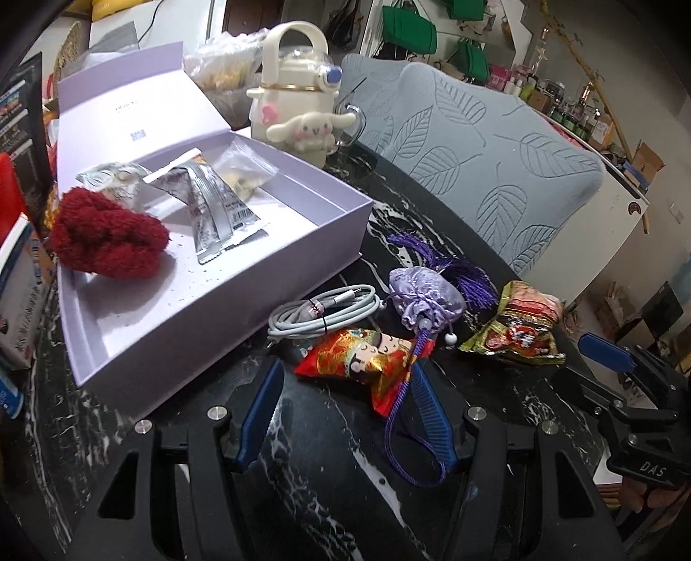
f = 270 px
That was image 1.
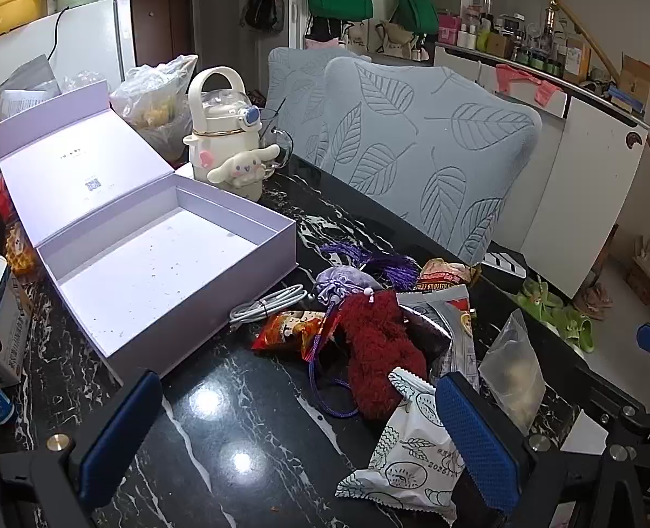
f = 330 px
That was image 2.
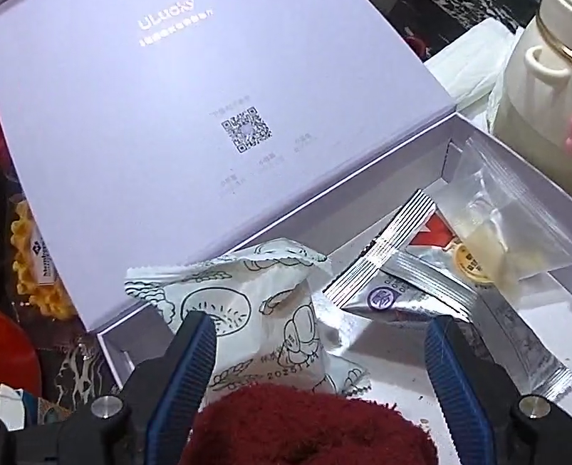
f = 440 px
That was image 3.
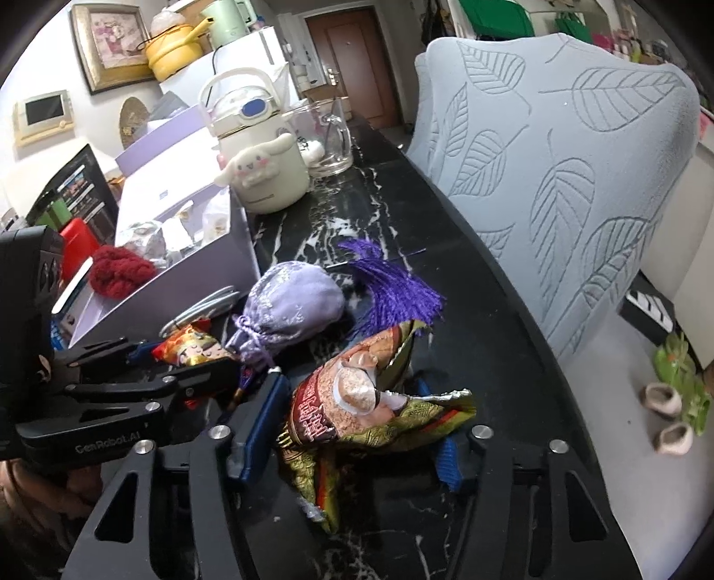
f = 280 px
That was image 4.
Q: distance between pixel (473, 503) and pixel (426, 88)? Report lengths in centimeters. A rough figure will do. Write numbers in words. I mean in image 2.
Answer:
sixty-three centimetres
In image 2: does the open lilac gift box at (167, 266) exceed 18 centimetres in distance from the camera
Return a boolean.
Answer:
true
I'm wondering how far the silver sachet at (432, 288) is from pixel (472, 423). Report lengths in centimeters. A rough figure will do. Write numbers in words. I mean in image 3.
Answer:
ten centimetres
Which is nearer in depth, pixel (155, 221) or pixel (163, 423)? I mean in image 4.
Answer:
pixel (163, 423)
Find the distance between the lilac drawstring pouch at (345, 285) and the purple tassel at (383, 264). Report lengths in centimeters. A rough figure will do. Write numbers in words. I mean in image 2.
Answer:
ten centimetres
